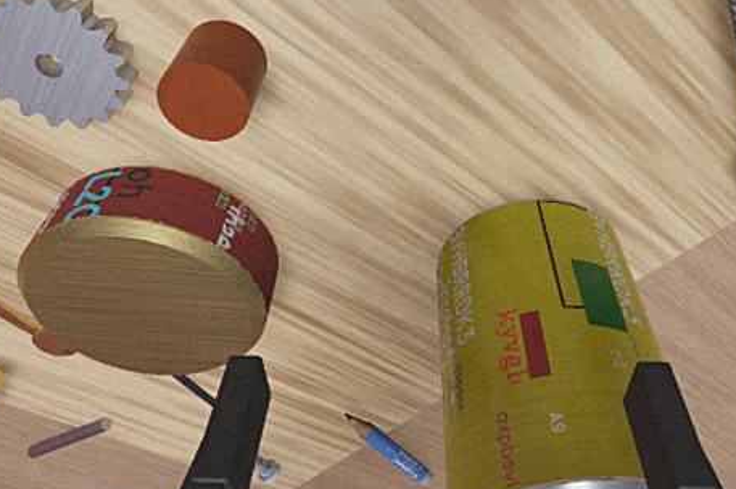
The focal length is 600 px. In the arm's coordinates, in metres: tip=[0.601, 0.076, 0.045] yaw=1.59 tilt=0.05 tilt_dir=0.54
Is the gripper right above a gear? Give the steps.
Gear: pixel (63, 34)
Going straight down, the gripper lands at: (434, 131)
Gap right in the image ≈ -0.107 m
Gap up in the image ≈ 0.039 m
Image right, in the arm's axes = (cos(yaw), sin(yaw)) = (cos(1.59), sin(1.59)) = (-0.019, 1.000)
Image up, in the arm's axes = (-sin(yaw), cos(yaw)) = (-1.000, -0.019)
Move = gap right · image right + gap up · image up = -0.107 · (-0.019, 1.000) + 0.039 · (-1.000, -0.019) = (-0.037, -0.108) m
Goal = tip + move = (0.601, 0.076) + (-0.037, -0.108) = (0.564, -0.032) m
Distance to move = √((-0.037)² + (-0.108)²) = 0.114 m
Lined up (within 0.02 m)? 0.114 ≥ 0.02, so no
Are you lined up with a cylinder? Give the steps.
Cylinder: pixel (213, 81)
Going straight down, the gripper lands at: (434, 131)
Gap right in the image ≈ -0.060 m
Gap up in the image ≈ 0.034 m
Image right, in the arm's axes = (cos(yaw), sin(yaw)) = (cos(1.59), sin(1.59)) = (-0.019, 1.000)
Image up, in the arm's axes = (-sin(yaw), cos(yaw)) = (-1.000, -0.019)
Move = gap right · image right + gap up · image up = -0.060 · (-0.019, 1.000) + 0.034 · (-1.000, -0.019) = (-0.033, -0.061) m
Goal = tip + move = (0.601, 0.076) + (-0.033, -0.061) = (0.568, 0.015) m
Distance to move = √((-0.033)² + (-0.061)²) = 0.069 m
Lined up (within 0.02 m)? 0.069 ≥ 0.02, so no
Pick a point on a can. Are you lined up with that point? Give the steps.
Can: pixel (543, 398)
Going straight down, the gripper lands at: (434, 131)
Gap right in the image ≈ 0.027 m
Gap up in the image ≈ -0.030 m
Image right, in the arm's axes = (cos(yaw), sin(yaw)) = (cos(1.59), sin(1.59)) = (-0.019, 1.000)
Image up, in the arm's axes = (-sin(yaw), cos(yaw)) = (-1.000, -0.019)
Move = gap right · image right + gap up · image up = 0.027 · (-0.019, 1.000) + (-0.030) · (-1.000, -0.019) = (0.029, 0.028) m
Goal = tip + move = (0.601, 0.076) + (0.029, 0.028) = (0.630, 0.104) m
Distance to move = √(0.029² + 0.028²) = 0.040 m
Lined up (within 0.02 m)? 0.040 ≥ 0.02, so no
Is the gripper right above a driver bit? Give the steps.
Driver bit: pixel (195, 388)
Going straight down, the gripper lands at: (434, 131)
Gap right in the image ≈ -0.117 m
Gap up in the image ≈ -0.154 m
Image right, in the arm's axes = (cos(yaw), sin(yaw)) = (cos(1.59), sin(1.59)) = (-0.019, 1.000)
Image up, in the arm's axes = (-sin(yaw), cos(yaw)) = (-1.000, -0.019)
Move = gap right · image right + gap up · image up = -0.117 · (-0.019, 1.000) + (-0.154) · (-1.000, -0.019) = (0.156, -0.114) m
Goal = tip + move = (0.601, 0.076) + (0.156, -0.114) = (0.757, -0.038) m
Distance to move = √(0.156² + (-0.114)²) = 0.193 m
Lined up (within 0.02 m)? 0.193 ≥ 0.02, so no
